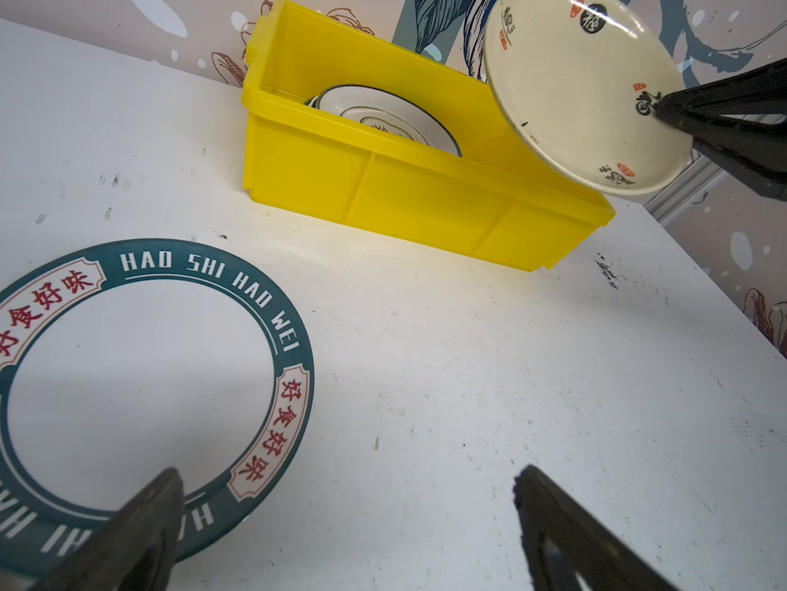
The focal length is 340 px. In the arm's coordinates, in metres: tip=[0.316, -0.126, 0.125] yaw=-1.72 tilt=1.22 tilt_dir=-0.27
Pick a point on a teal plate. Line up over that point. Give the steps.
Teal plate: at (127, 392)
Spot straight below the gripper: (271, 548)
Offset right in the image ≈ -0.090 m
Offset up in the image ≈ 0.063 m
Image right, in the arm's axes = (cos(yaw), sin(yaw)) = (cos(-1.72), sin(-1.72)) = (-0.149, -0.989)
Image up, in the arm's axes = (-sin(yaw), cos(yaw)) = (0.989, -0.149)
Move = offset right × image right + offset up × image up = -0.090 × (-0.149, -0.989) + 0.063 × (0.989, -0.149) = (0.076, 0.080) m
Target = tip + move = (0.316, -0.126) + (0.076, 0.080) = (0.392, -0.046) m
Length of the move = √(0.076² + 0.080²) = 0.110 m
Lined up to begin with (within 0.02 m)? 0.110 ≥ 0.02, so no
